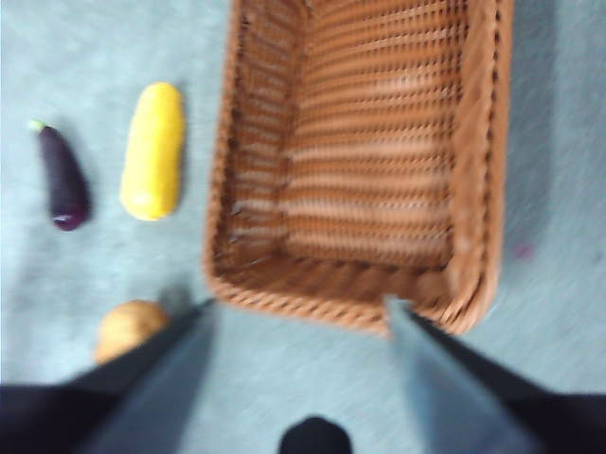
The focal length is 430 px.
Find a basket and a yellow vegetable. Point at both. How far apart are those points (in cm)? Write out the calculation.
Basket: at (358, 170), depth: about 30.9 cm
Yellow vegetable: at (150, 177), depth: about 38.4 cm
Offset across the image: about 17.9 cm
Depth offset = 38.4 - 30.9 = 7.5 cm
Total distance = sqrt(offset across the image^2 + depth offset^2) = sqrt(17.9^2 + 7.5^2) = 19.4 cm
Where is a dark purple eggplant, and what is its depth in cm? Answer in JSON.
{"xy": [68, 191], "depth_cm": 44.6}
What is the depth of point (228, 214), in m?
0.292
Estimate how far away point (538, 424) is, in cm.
6.3
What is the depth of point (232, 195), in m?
0.295
